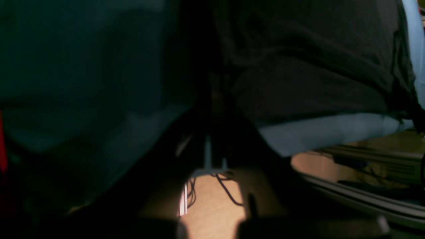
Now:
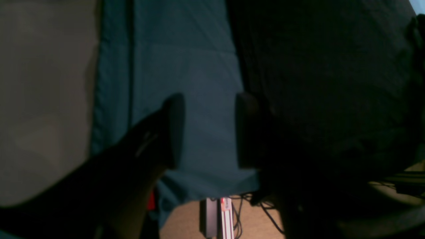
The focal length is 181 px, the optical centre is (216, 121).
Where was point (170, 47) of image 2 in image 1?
out of view
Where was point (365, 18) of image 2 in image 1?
out of view
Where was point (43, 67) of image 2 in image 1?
out of view
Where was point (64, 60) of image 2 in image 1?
out of view
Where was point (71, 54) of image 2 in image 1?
out of view
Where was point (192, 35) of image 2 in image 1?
out of view
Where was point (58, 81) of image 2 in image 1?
out of view
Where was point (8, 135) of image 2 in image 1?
out of view
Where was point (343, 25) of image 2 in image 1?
out of view
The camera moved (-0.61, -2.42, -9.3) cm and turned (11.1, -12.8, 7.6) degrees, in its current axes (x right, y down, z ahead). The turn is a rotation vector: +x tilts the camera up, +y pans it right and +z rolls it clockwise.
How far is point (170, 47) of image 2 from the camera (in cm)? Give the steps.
Same point in image 1: out of view, so can't triangulate
Depth by eye ≈ 21.7 cm
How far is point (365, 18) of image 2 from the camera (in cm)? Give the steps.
Same point in image 1: out of view, so can't triangulate
Depth by eye ≈ 36.5 cm
